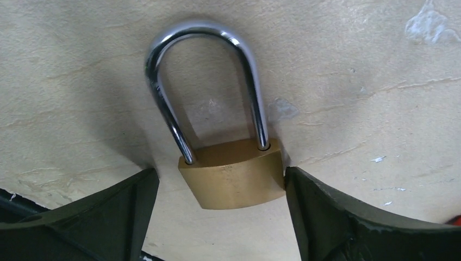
If you scatter-plot the objects' pixel coordinates on matplotlib's default y-up axes without inverting them, which of the shackle or the brass padlock is plotted higher?

the brass padlock

If a loop walks image rows from top to bottom, which of the brass padlock or the shackle does it hit first?

the shackle

